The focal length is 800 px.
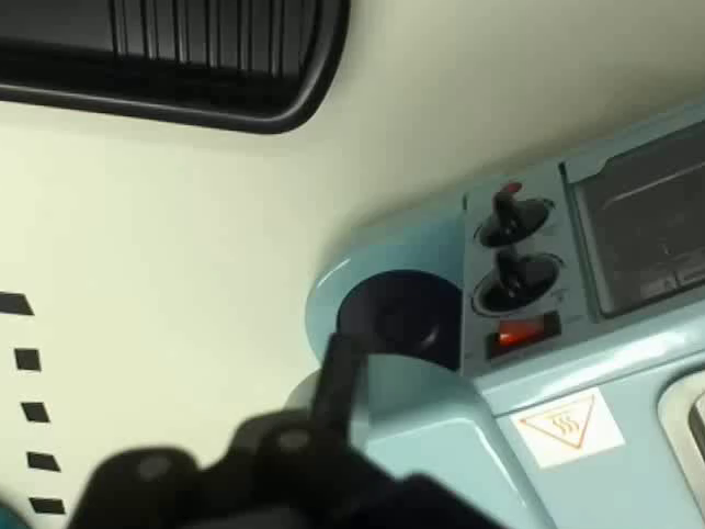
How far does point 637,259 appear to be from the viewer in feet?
1.02

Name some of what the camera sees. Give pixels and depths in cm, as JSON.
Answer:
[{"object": "red switch", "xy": [523, 329], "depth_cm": 30.6}]

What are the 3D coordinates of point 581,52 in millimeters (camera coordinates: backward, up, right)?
(-423, 115, 124)

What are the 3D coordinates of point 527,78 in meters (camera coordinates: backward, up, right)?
(-0.434, 0.102, 0.097)

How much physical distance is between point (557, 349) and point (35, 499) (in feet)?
1.73

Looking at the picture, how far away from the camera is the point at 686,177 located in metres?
0.35

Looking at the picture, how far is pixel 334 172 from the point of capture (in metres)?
0.48

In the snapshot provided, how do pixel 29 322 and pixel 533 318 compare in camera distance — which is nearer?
pixel 533 318

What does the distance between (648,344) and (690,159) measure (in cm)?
12.2

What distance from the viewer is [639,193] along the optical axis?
1.163 feet

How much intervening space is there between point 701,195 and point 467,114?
0.517ft

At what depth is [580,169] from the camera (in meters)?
0.40

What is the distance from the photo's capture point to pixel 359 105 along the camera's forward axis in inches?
18.01

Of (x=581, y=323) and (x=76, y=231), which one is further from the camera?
(x=76, y=231)

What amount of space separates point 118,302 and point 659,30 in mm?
379

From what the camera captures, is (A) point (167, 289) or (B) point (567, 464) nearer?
(B) point (567, 464)

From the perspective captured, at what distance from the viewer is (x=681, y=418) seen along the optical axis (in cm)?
29.1

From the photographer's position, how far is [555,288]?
0.32 meters
